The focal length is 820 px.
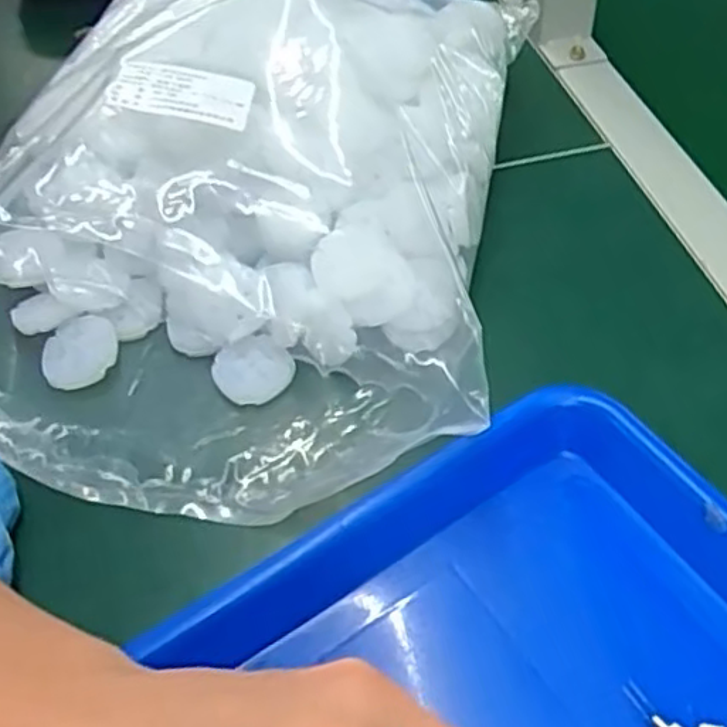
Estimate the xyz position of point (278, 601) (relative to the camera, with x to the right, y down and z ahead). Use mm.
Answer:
(-30, 85, 305)

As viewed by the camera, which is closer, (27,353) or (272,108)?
(272,108)

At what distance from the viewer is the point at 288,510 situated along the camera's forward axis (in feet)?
1.11

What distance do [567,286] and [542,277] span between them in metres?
0.01

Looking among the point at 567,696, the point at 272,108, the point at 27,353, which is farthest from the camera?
the point at 27,353

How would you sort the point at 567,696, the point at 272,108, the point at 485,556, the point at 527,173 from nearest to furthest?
the point at 567,696 < the point at 485,556 < the point at 272,108 < the point at 527,173

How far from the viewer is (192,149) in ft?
1.25

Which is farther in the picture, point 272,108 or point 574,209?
point 574,209

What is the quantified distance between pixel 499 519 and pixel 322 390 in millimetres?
101

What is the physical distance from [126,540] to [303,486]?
0.08 meters

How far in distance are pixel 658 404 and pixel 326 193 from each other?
7.19 inches

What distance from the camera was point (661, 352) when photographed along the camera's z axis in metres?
0.39

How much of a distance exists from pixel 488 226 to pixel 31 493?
252mm

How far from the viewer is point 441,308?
37.6 centimetres

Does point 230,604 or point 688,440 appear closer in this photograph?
point 230,604

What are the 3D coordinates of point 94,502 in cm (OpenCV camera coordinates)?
(-11.2, 5.7, 35.5)

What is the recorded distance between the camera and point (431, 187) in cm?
40.4

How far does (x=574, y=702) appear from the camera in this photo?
0.29 m

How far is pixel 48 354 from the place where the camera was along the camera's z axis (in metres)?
0.40

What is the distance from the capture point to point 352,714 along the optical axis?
0.20 m

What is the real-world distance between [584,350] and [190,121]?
0.21 meters

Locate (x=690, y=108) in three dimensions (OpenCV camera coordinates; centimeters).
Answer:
(30.7, -23.9, 73.8)

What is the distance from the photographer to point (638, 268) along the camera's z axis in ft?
1.40
